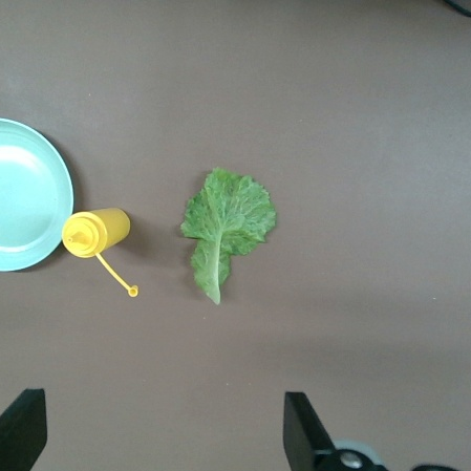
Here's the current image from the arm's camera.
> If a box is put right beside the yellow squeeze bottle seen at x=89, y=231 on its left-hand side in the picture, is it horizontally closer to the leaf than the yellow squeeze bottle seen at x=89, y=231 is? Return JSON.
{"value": "no"}
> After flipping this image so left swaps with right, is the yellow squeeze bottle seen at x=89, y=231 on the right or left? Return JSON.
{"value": "right"}
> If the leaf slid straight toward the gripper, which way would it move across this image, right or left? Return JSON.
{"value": "left"}
